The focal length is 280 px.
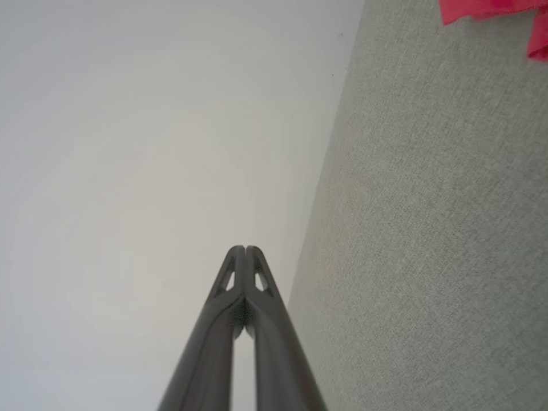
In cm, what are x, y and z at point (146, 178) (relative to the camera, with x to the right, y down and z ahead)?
(-27.5, -5.9, 58.7)

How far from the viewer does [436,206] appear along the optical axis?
0.576ft

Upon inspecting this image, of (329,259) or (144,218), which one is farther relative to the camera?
(144,218)

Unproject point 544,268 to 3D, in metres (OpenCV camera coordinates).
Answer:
(0.110, 0.026, 0.120)

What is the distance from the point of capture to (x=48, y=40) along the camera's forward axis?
1.499ft

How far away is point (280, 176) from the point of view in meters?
0.651

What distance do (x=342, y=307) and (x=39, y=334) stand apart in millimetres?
867

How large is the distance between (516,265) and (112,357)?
0.915 metres

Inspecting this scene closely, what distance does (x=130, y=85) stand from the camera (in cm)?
51.3

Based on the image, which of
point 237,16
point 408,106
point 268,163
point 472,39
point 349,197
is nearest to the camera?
point 472,39

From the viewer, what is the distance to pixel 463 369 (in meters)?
0.150

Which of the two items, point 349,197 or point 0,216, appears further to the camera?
point 0,216

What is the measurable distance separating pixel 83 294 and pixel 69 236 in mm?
168

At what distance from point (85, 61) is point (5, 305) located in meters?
0.639

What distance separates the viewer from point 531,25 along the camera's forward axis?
0.132m

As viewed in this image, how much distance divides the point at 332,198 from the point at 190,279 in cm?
49.5

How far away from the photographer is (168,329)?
2.288 ft

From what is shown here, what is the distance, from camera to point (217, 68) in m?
0.532

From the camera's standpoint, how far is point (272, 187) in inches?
25.97

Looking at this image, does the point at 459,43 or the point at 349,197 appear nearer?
the point at 459,43

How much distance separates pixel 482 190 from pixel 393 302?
0.097 m

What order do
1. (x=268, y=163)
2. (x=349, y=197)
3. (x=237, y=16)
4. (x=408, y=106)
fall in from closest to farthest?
1. (x=408, y=106)
2. (x=349, y=197)
3. (x=237, y=16)
4. (x=268, y=163)

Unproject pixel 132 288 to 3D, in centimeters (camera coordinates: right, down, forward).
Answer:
(-34.9, 20.4, 64.7)
